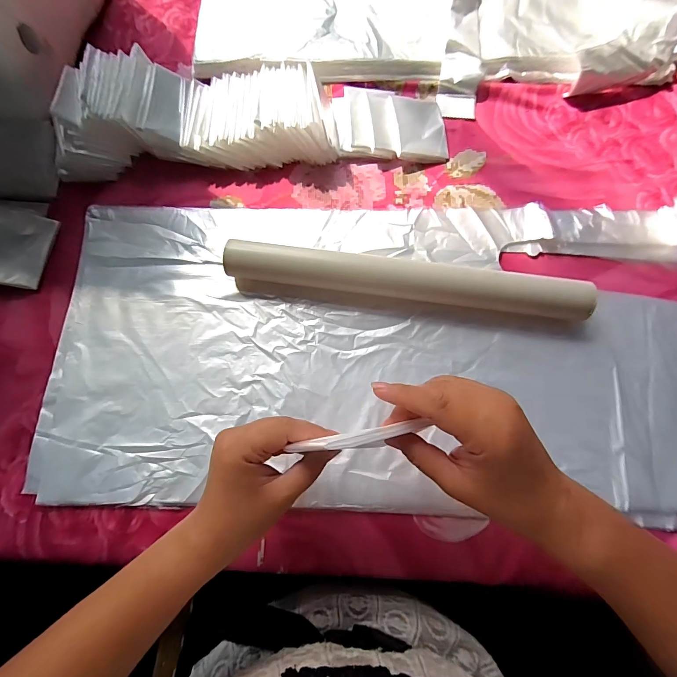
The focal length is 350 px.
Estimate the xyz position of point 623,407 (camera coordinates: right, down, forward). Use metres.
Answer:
(0.275, 0.066, 0.337)

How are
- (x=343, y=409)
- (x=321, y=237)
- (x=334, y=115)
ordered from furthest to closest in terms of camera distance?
(x=334, y=115)
(x=321, y=237)
(x=343, y=409)

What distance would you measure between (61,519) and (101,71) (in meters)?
0.465

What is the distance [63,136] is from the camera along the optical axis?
38.0cm

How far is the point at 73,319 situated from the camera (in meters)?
0.371

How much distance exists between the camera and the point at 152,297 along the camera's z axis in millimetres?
377

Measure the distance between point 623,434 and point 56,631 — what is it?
47.7cm

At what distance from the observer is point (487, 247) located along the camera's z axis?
38.1 cm

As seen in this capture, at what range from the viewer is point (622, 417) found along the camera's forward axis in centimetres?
33.4

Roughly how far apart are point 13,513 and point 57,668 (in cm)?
18.7

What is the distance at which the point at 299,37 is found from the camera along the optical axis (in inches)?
17.50

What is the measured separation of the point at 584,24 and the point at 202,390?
25.00 inches

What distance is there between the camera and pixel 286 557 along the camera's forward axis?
12.54 inches

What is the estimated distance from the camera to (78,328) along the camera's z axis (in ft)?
1.207

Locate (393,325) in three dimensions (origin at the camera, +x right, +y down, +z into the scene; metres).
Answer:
(0.058, -0.014, 0.365)

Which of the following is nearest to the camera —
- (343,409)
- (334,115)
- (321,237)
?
(343,409)

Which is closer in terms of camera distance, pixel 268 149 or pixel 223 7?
pixel 268 149

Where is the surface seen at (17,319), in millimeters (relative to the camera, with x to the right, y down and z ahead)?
(-347, -20, 377)

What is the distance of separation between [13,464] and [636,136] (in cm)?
76.9

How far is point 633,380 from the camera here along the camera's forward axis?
13.56 inches

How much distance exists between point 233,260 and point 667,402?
44.5 centimetres

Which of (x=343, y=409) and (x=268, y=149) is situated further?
(x=268, y=149)
